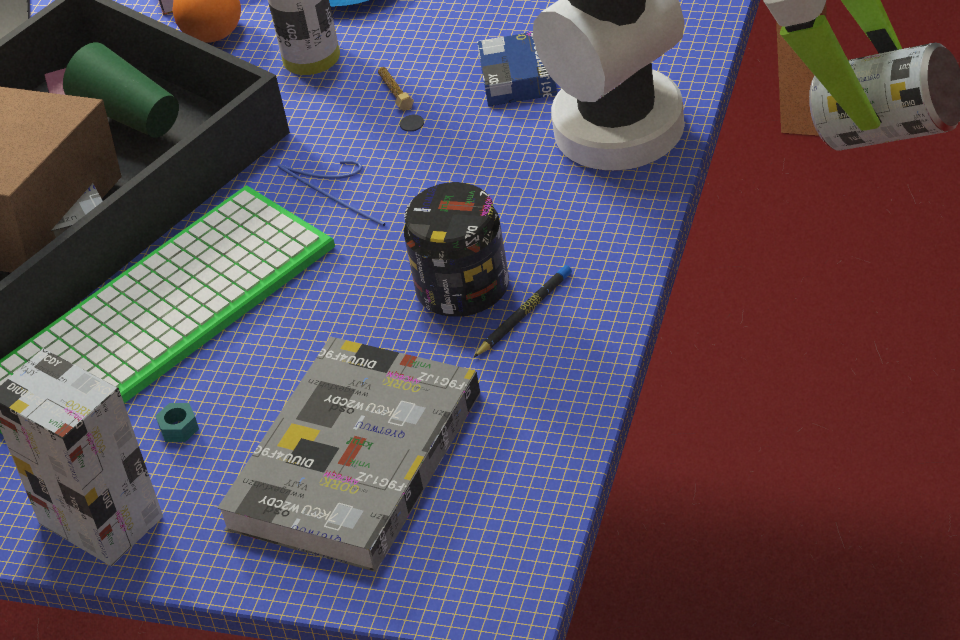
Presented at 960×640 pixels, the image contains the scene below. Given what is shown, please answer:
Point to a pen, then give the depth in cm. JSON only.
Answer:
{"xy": [524, 309], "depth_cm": 203.2}

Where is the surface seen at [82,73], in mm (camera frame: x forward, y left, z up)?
(2262, 404, 251)

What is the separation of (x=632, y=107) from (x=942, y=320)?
1.245 meters

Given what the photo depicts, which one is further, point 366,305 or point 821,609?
point 821,609

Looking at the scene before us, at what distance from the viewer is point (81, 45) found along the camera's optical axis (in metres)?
2.407

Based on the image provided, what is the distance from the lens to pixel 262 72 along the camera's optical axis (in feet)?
7.311

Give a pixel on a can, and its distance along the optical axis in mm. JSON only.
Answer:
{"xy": [896, 97], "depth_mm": 1816}

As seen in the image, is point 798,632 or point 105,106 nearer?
point 105,106

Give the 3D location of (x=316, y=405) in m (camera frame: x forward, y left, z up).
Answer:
(1.950, 0.143, -0.075)

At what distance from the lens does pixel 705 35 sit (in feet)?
7.550

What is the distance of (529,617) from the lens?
179.0 centimetres

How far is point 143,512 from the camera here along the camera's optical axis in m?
1.893

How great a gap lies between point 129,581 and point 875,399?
5.090ft

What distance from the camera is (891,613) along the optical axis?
9.485ft

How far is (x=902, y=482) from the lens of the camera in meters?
3.046

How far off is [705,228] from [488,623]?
1.748m

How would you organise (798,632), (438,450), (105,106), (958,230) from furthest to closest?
1. (958,230)
2. (798,632)
3. (105,106)
4. (438,450)

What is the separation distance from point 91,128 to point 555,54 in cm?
46.0

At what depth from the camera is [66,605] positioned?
1.891m
